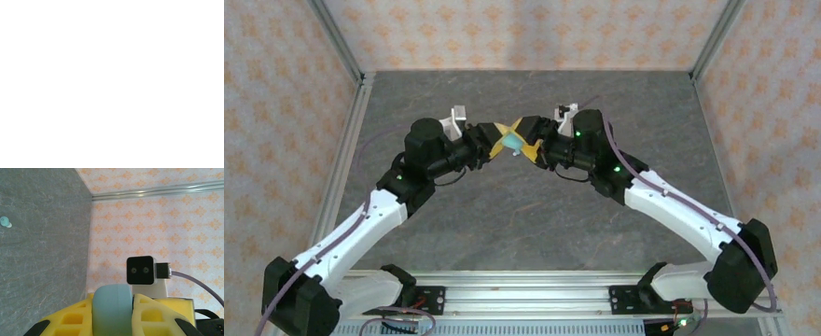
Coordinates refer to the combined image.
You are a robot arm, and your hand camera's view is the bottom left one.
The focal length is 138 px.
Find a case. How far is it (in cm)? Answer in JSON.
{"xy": [111, 308], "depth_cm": 7.6}
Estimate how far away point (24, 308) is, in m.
0.360
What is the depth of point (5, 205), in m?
0.310
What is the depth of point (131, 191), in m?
0.791
